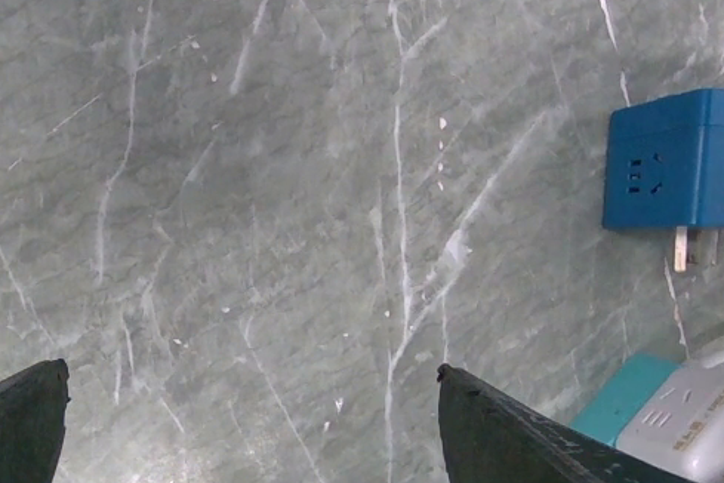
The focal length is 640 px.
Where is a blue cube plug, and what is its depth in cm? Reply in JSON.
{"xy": [708, 150], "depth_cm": 27.0}
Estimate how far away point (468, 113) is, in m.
0.311
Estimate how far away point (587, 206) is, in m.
0.328
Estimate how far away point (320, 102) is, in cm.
29.7
